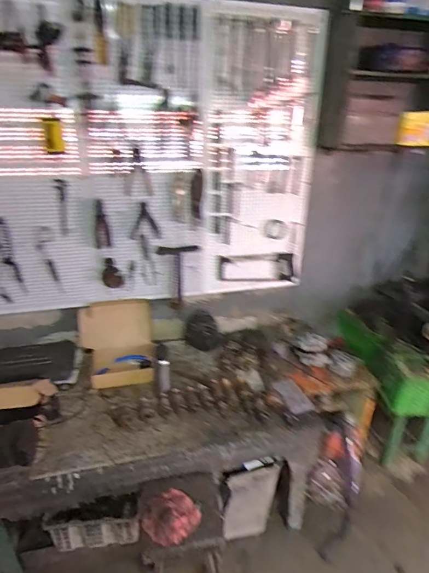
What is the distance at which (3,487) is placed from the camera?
113.2 cm

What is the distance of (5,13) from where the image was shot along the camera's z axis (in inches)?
42.73

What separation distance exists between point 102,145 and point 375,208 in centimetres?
134.2

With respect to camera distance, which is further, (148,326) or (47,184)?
(148,326)

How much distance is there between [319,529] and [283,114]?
69.29 inches

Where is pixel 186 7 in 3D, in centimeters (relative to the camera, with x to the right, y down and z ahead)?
(-9.8, -98.7, 132.9)

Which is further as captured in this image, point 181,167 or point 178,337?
point 178,337

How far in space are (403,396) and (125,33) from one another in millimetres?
1839

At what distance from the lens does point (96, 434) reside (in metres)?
1.308

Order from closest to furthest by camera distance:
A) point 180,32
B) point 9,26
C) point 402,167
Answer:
point 9,26 < point 180,32 < point 402,167

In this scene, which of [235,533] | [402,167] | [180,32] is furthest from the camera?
[402,167]

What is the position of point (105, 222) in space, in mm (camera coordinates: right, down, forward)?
(-449, -264, 1552)

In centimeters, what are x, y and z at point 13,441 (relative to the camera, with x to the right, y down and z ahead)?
(-66.2, 51.1, 123.6)

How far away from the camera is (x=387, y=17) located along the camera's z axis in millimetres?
1436

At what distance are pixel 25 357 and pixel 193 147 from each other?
1.131 meters

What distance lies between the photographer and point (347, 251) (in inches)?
79.30

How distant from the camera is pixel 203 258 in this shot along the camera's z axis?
1.725 metres

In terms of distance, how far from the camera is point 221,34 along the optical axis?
1.384m

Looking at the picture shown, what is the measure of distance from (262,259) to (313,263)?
1.143 ft

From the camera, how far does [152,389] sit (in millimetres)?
1500

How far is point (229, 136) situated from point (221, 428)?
3.808ft

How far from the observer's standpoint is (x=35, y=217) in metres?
1.422
